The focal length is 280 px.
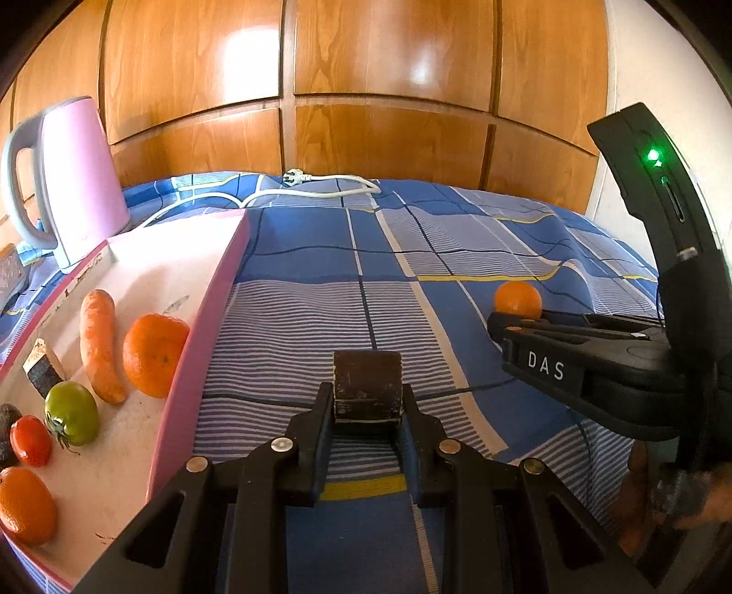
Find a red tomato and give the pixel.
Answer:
(31, 440)

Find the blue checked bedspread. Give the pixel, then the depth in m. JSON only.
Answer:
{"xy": [458, 256], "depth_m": 0.252}

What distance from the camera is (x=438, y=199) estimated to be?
0.38 m

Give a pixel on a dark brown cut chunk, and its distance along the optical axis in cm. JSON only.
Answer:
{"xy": [367, 385], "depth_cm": 10.2}

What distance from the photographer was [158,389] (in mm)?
98

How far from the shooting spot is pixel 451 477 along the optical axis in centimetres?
6.7

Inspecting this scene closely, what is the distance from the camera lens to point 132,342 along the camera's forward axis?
0.09 meters

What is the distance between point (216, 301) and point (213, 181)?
0.37 m

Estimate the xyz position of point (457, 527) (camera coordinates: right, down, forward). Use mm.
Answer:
(21, 47, 48)

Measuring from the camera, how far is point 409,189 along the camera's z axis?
0.40 meters

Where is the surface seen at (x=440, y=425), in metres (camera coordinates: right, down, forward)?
(0.026, 0.037, 0.089)

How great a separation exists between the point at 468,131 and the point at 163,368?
571 mm

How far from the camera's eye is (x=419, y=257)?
0.803 ft

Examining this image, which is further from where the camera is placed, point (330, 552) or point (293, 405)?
point (293, 405)

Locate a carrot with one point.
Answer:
(99,343)

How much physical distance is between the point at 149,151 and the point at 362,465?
0.58m

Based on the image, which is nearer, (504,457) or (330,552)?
(330,552)

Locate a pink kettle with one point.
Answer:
(76, 178)

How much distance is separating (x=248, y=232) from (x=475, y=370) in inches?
8.97

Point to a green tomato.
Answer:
[72,414]

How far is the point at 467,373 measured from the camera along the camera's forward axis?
0.14 metres

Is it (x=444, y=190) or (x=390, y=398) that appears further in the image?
(x=444, y=190)

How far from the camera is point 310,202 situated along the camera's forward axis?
12.63 inches
